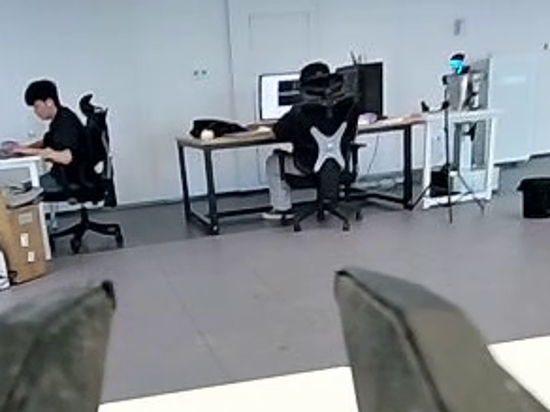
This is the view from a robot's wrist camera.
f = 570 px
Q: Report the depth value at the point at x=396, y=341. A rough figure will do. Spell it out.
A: Seven centimetres
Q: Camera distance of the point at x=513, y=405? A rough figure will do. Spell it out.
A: Seven centimetres
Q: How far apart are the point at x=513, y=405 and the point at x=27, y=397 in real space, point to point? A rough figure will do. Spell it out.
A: Five centimetres
